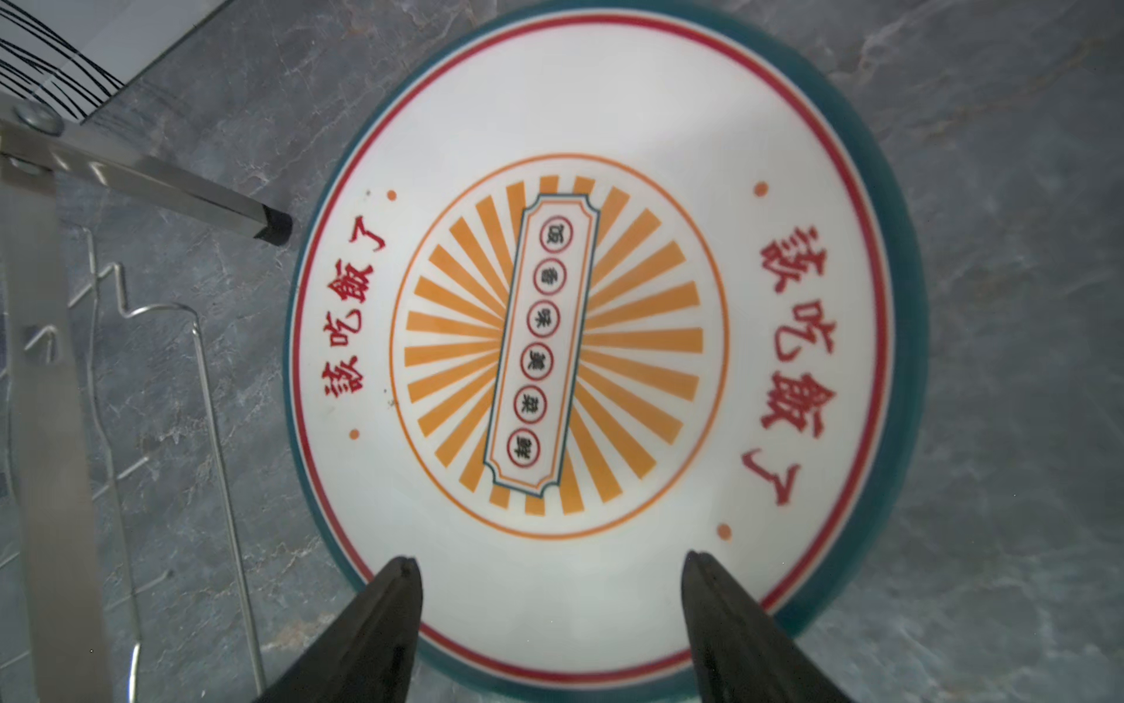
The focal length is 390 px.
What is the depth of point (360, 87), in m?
0.19
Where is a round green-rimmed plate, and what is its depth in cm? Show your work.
Location: (606, 347)
Edges: (286, 346), (926, 355)
Span in the image = √((926 − 286)² + (355 − 346)²) = 640 px
True span ≈ 19.9 cm
Distance from the camera = focal length × true span ÷ span in the image = 390 × 19.9 ÷ 640 = 12.1 cm
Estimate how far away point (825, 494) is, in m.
0.09
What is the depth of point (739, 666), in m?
0.07
